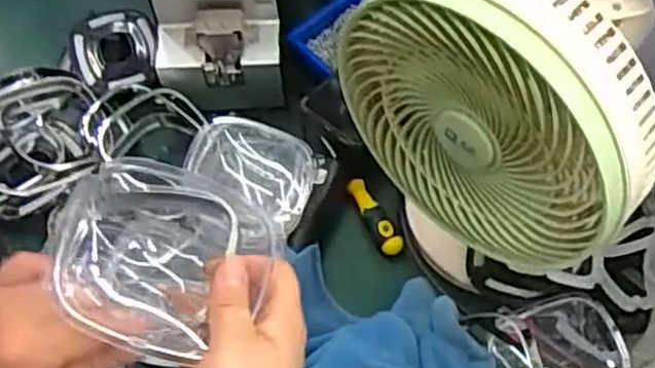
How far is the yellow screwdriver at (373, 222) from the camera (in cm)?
73.6
